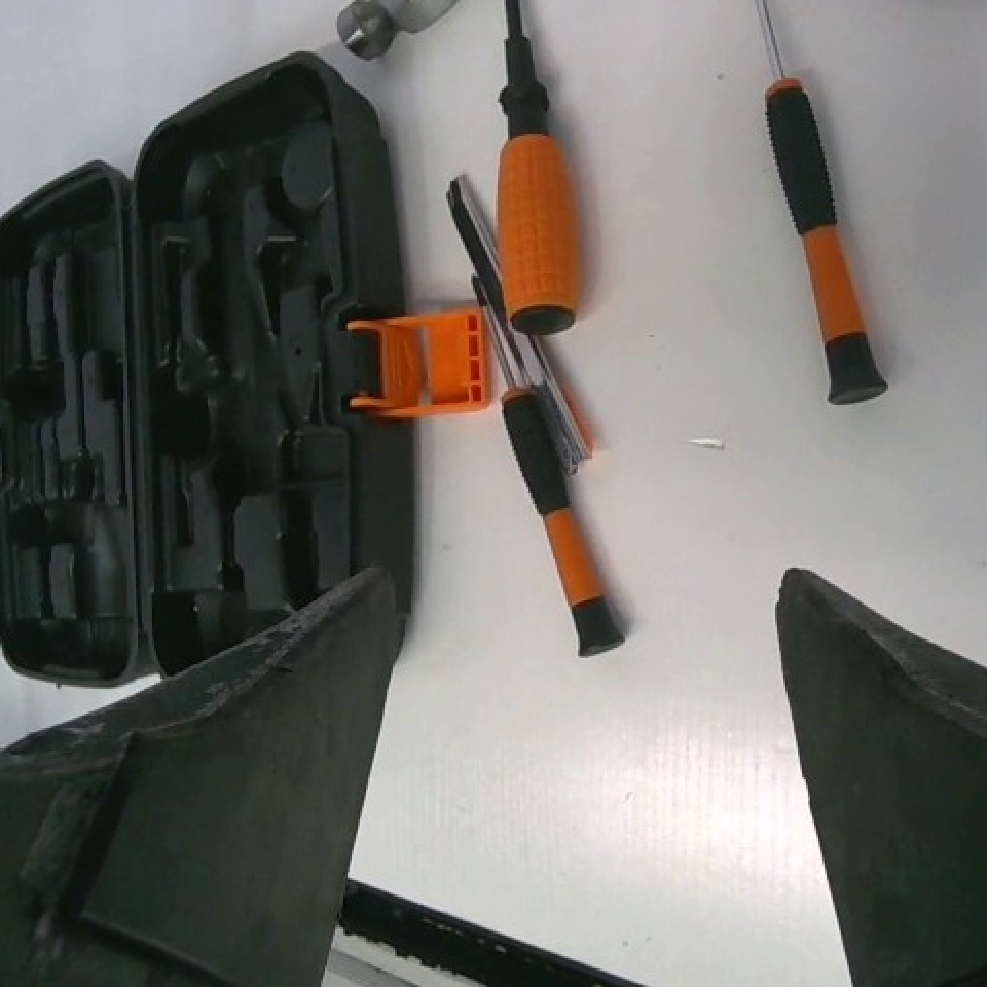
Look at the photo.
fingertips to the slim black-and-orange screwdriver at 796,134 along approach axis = 5.5 in
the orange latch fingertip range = 6.9 in
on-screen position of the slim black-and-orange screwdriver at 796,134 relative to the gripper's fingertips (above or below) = above
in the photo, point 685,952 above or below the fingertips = below
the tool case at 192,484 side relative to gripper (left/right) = left
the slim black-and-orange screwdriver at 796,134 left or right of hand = right
